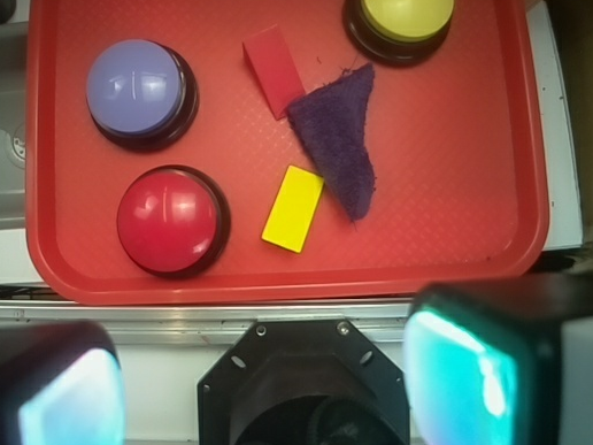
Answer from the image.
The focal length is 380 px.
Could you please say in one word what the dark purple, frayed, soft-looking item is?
Cloth
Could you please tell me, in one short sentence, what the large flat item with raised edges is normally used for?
It is normally used for carrying or holding items.
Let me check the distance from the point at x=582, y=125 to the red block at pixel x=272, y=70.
Roughly 0.271 metres.
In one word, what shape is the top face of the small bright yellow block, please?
Rectangle
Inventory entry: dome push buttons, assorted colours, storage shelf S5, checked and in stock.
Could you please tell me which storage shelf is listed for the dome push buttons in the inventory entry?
Shelf S5
